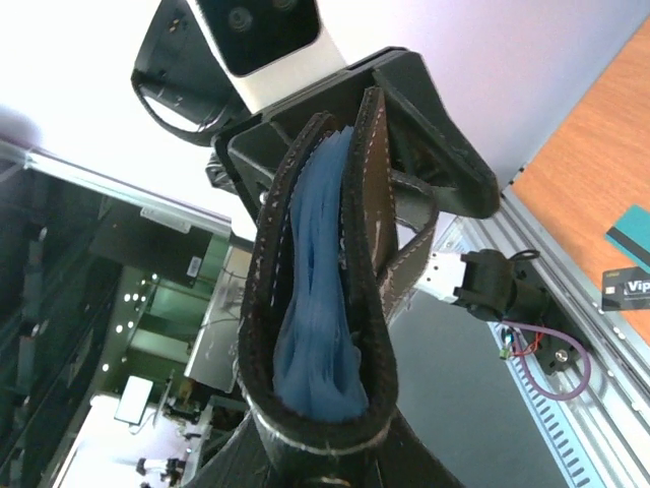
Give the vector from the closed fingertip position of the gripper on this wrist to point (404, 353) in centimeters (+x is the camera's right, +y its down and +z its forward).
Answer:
(18.0, 21.1, 77.5)

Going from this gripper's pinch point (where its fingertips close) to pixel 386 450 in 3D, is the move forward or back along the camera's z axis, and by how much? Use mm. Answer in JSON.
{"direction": "back", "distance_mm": 39}

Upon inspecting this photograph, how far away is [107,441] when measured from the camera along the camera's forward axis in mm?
3227

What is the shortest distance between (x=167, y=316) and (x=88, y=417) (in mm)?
1035

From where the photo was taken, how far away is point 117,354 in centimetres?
399.7

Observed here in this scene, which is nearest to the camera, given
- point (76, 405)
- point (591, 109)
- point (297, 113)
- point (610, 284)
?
point (297, 113)

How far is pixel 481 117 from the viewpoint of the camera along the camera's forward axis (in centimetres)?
73.3

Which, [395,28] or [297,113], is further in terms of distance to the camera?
[395,28]

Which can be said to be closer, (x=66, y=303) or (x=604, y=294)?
(x=604, y=294)

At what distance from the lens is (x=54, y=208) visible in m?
3.798

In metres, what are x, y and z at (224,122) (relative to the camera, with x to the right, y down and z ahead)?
(-0.057, -0.070, 0.235)

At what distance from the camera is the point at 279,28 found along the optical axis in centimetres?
15.5

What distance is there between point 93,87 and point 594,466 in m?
0.910

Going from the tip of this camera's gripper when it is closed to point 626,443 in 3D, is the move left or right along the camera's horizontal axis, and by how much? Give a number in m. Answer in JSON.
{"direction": "right", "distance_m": 0.323}

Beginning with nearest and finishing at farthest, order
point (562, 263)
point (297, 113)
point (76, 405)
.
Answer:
point (297, 113) → point (562, 263) → point (76, 405)

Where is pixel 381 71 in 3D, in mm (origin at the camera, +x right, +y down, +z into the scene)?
(24, -68, 159)

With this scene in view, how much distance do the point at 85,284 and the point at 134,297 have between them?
2.032 ft

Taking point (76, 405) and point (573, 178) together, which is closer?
point (573, 178)

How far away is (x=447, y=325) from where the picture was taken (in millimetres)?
764

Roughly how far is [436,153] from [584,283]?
50.5 cm

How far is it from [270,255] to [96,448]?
399.3cm

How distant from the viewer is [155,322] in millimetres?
3880

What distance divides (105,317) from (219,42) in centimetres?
467.6

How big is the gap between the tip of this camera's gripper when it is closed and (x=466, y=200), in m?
0.080

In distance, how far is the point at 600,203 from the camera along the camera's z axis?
1.796 ft

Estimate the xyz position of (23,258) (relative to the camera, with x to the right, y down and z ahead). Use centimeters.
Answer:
(-281.0, 16.6, 372.3)

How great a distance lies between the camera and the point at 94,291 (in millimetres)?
4178
